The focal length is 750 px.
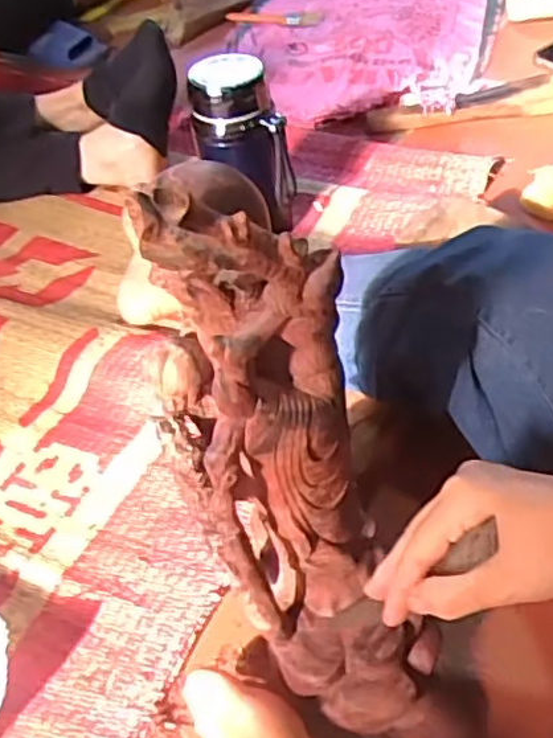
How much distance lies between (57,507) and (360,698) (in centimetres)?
33.1

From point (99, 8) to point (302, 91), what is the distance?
21.22 inches

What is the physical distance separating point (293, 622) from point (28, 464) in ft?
1.126

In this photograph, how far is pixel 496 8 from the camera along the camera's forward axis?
1.254 metres

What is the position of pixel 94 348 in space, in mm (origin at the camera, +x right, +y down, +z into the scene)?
(-187, -23, 789)

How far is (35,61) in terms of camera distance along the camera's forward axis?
49.84 inches

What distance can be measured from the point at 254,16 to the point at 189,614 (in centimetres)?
108.7

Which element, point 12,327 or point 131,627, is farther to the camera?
point 12,327

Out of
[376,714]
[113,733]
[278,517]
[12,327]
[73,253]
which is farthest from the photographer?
[73,253]

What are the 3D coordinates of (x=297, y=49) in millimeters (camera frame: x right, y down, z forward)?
(34, -534, 1208)

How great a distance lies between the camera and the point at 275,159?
81.6 centimetres

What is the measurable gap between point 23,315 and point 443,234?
1.508 feet

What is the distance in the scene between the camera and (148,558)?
639 mm

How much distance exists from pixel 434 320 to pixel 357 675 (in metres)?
0.234

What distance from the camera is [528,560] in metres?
0.360

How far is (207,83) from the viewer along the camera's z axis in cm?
74.8

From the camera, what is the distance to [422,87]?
1004 mm

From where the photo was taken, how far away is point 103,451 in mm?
721

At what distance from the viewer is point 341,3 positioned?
1.300 m

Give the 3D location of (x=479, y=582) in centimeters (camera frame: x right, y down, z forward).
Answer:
(9.7, 10.1, 36.4)

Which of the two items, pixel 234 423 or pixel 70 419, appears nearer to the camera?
pixel 234 423

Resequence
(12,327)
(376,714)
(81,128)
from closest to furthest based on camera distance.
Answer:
(376,714) < (12,327) < (81,128)

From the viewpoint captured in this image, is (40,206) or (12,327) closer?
(12,327)
